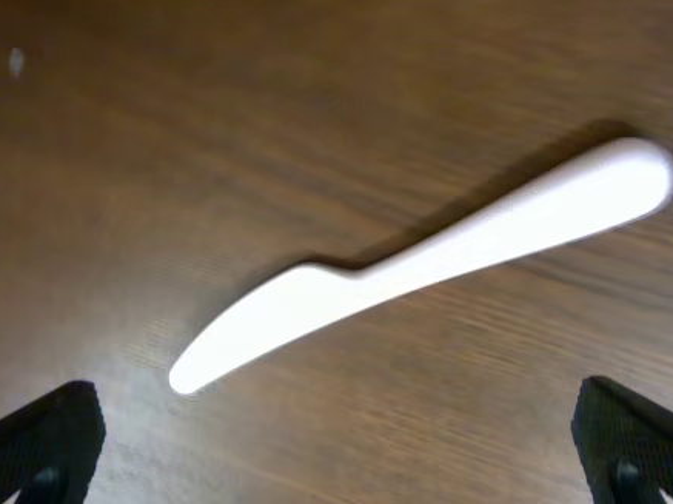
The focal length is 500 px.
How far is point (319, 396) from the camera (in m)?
0.178
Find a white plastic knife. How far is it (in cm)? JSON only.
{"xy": [609, 187], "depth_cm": 14.0}
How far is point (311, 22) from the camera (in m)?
0.150
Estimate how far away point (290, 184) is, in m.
0.162
